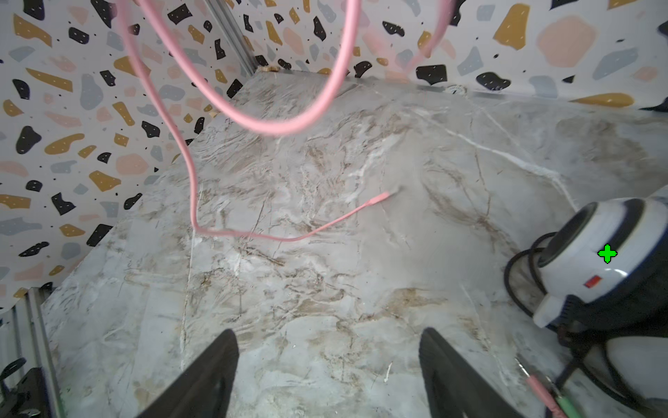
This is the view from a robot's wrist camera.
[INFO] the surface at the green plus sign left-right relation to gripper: right
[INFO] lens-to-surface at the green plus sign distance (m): 0.16
